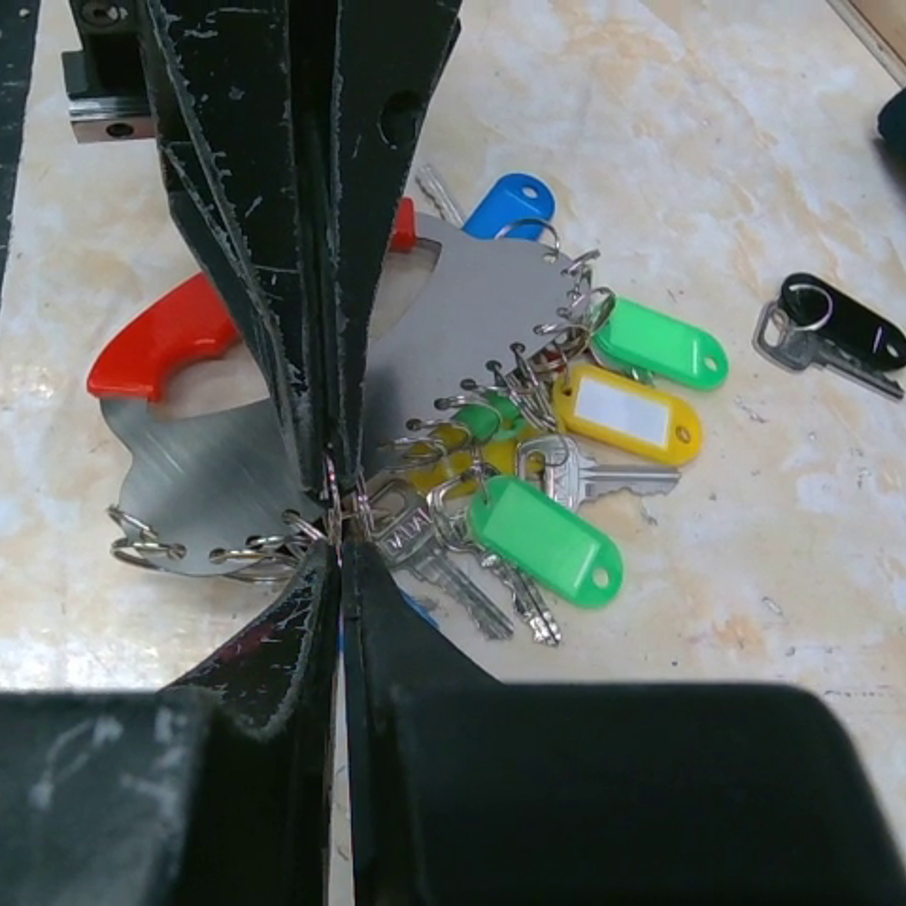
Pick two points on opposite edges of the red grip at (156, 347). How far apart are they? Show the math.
Actual size ≈ 1.9 cm
Opposite edges: (135, 318), (175, 373)
Apparent size = √((175 − 135)² + (373 − 318)²) = 68 px
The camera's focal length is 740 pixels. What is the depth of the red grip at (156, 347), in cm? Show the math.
Distance = focal length × actual size ÷ apparent size = 740 × 1.9 ÷ 68 = 20.7 cm
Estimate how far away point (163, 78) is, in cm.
13.2
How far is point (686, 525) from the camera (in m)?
0.217
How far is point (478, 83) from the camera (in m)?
0.270
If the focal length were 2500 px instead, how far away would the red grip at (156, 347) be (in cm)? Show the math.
Distance = focal length × actual size ÷ apparent size = 2500 × 1.9 ÷ 68 = 69.9 cm
